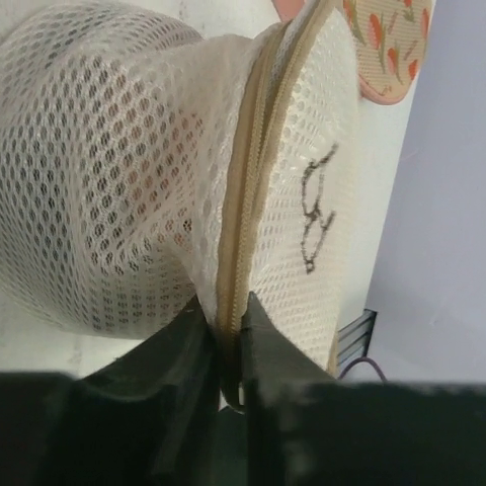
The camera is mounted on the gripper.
The laundry bag at <158, 161>: still ahead of the fingertips after they advance 0.04 m in the direction they face?
No.
Which way to the laundry bag at <158, 161> from the tool tip, left or right?
Left.
